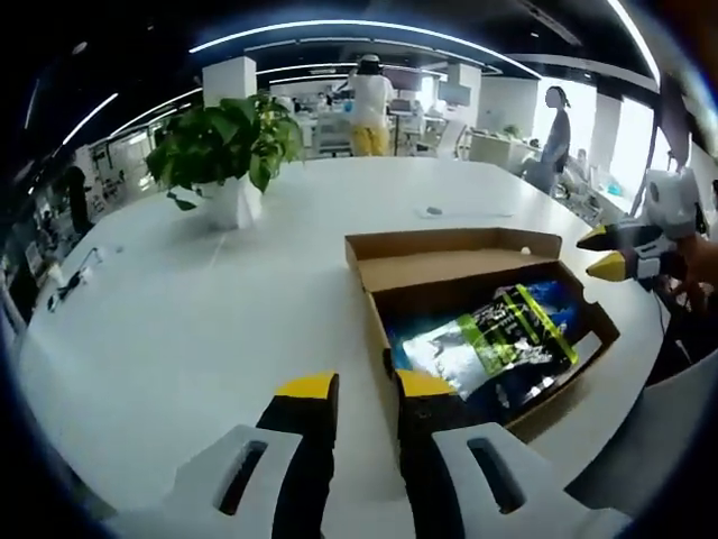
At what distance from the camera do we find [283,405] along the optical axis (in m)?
0.073

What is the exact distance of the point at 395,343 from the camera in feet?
0.774

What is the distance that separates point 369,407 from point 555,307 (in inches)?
9.77

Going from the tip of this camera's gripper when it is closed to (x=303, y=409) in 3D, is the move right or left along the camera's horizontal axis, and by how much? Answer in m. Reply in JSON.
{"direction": "left", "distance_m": 0.021}

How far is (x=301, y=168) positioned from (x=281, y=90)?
19.704 feet

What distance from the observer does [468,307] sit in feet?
0.858

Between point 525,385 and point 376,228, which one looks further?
point 376,228

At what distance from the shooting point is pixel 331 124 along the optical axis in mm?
2634

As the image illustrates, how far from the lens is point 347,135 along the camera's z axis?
2746 mm

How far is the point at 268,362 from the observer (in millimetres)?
246

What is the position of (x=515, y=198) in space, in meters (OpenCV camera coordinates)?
(0.527, -0.248, 0.701)

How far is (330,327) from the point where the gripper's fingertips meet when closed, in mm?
174

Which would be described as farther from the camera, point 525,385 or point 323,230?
point 323,230

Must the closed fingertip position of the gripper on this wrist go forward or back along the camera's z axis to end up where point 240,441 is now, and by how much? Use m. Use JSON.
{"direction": "back", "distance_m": 0.076}

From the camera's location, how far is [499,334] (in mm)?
211

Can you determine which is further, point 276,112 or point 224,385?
point 276,112

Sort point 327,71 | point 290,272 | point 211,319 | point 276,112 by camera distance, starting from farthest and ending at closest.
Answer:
point 327,71, point 276,112, point 290,272, point 211,319

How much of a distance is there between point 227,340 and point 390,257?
0.881 ft

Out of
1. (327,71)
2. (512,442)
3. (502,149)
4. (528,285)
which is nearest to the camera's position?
(512,442)

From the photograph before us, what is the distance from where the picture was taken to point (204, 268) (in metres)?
0.370

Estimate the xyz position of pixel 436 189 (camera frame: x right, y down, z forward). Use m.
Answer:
(0.215, -0.243, 0.686)

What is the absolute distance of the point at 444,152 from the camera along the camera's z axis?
228.4 centimetres

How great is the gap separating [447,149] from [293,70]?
5.124m

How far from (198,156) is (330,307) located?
36.1cm

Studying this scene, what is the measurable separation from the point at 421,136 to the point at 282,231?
4.552 m

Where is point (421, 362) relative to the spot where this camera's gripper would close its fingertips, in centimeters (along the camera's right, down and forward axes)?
(5.5, 4.2, 9.2)

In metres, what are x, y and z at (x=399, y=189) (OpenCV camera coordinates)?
(0.095, -0.231, 0.667)
